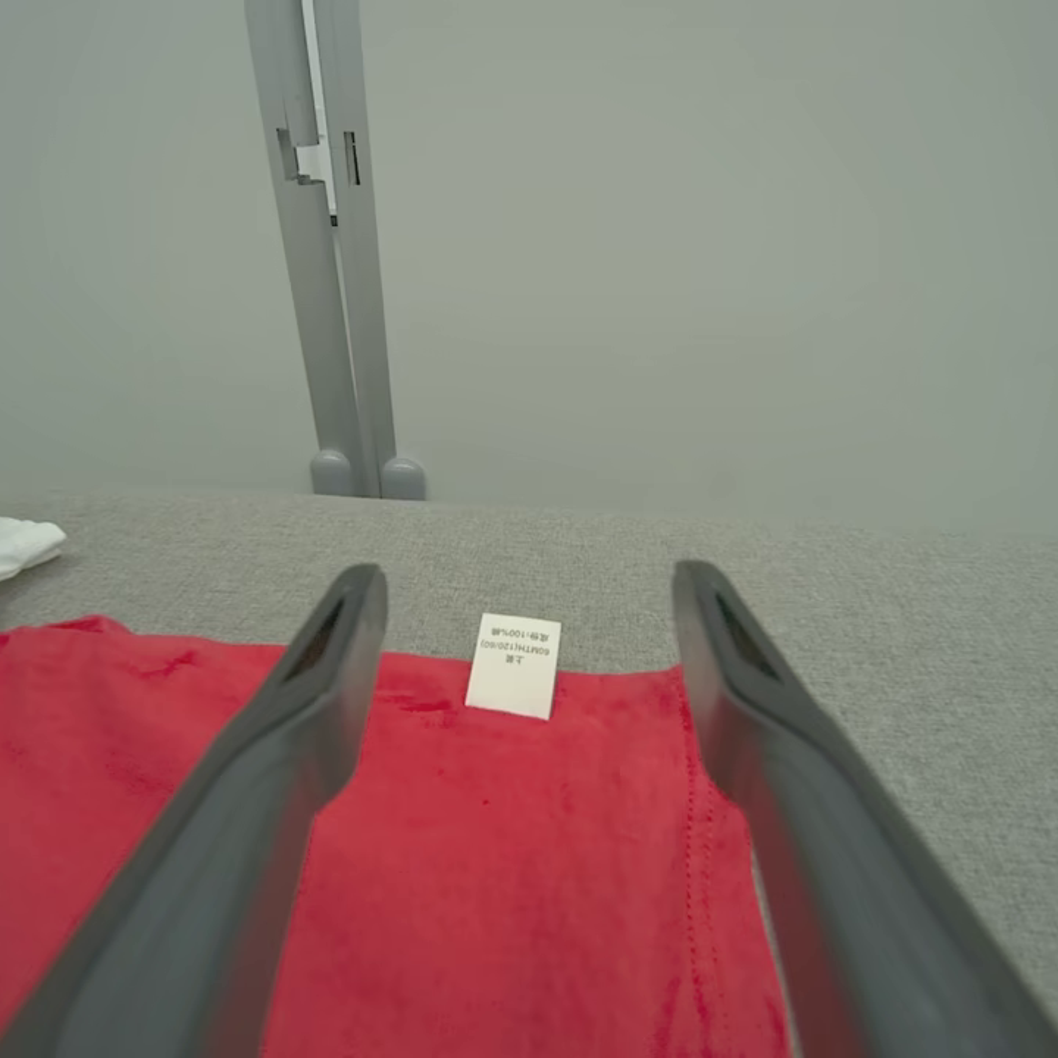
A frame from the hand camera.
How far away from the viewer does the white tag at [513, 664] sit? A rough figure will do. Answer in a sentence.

The camera is separated from the white tag at [513, 664] by 23cm.

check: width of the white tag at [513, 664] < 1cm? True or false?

false

